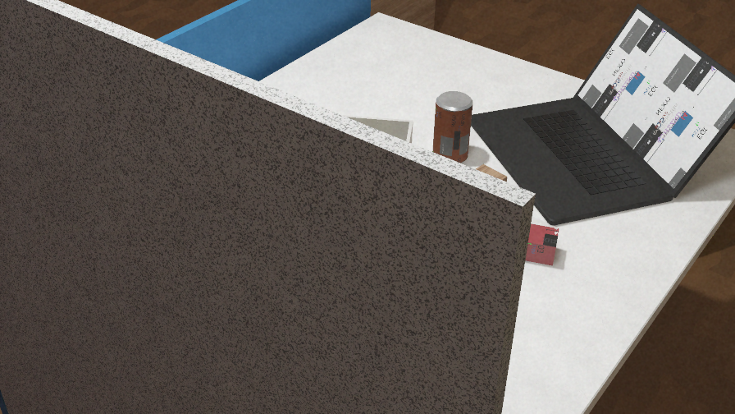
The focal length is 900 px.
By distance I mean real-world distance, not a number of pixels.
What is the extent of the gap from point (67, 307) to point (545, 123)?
3.132 feet

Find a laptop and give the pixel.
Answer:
[618,126]

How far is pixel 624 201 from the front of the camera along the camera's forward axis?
1.545 m

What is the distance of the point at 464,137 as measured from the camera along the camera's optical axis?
161.8cm

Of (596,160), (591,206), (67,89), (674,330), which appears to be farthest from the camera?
(674,330)

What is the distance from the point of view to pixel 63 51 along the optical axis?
0.942 meters

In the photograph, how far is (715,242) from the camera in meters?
2.607

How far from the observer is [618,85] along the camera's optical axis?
5.677 feet

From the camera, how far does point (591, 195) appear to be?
155.9 centimetres

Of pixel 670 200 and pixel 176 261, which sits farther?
pixel 670 200

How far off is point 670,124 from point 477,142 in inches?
13.79

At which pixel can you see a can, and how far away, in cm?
[453,125], 159.3 cm

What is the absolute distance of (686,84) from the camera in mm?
1595

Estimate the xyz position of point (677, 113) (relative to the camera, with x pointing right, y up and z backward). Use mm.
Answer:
(551, 165, -1594)

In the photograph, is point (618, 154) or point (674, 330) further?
point (674, 330)

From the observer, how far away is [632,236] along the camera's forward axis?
1.488 m

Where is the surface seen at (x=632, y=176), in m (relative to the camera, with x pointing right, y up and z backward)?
(0.472, 0.055, -1.605)

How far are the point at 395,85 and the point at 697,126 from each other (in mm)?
619

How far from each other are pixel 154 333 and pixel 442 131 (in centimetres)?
68.8
